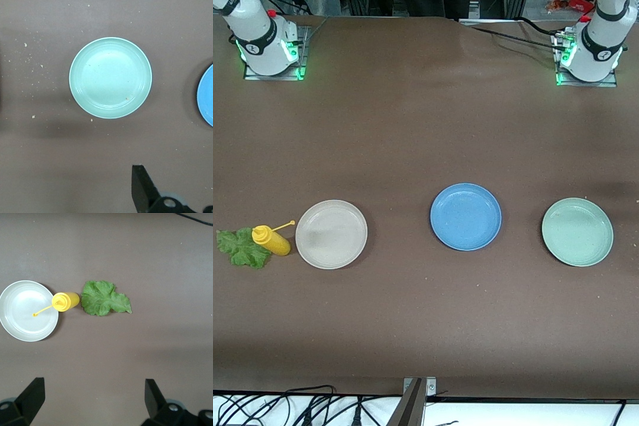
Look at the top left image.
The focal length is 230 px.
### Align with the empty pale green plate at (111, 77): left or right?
right

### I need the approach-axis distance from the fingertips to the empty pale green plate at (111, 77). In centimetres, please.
40.5

